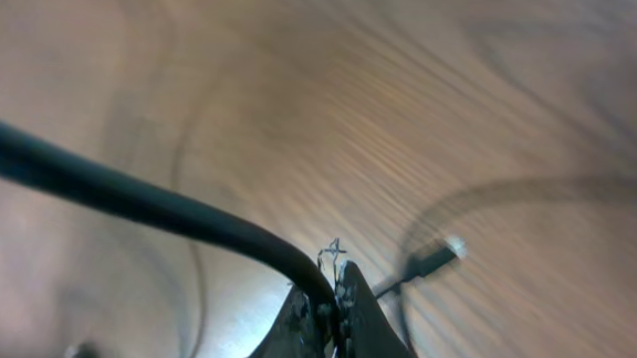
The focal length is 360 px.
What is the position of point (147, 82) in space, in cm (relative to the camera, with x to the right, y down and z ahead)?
(-21.1, -12.0, 44.1)

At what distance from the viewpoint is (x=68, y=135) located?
476mm

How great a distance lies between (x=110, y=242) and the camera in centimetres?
40.5

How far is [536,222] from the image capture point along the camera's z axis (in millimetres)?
255

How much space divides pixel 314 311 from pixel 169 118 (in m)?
0.387

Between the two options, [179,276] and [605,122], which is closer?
[605,122]

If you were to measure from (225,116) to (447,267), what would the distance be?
0.864 ft

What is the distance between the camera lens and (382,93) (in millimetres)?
321

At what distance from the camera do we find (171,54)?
0.435 meters

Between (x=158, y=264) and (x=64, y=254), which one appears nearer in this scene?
(x=158, y=264)

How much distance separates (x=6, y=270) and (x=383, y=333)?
1.905 ft

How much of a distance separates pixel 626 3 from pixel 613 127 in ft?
0.327

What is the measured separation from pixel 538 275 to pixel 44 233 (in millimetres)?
534

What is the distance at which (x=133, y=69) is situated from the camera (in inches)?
17.98

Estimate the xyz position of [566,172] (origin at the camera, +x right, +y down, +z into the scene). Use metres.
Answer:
(0.179, -0.004, 0.255)

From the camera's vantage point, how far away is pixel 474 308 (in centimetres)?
25.8

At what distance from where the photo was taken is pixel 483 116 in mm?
285

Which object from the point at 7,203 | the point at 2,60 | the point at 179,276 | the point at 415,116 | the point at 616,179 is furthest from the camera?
the point at 2,60

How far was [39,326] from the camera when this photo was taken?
1.372 feet

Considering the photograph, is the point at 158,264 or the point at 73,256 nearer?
the point at 158,264

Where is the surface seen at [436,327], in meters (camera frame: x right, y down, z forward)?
(0.087, 0.109, 0.265)

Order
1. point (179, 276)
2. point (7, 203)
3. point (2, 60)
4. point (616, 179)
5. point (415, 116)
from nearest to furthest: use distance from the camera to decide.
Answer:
point (616, 179)
point (415, 116)
point (179, 276)
point (7, 203)
point (2, 60)

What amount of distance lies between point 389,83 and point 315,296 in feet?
0.895
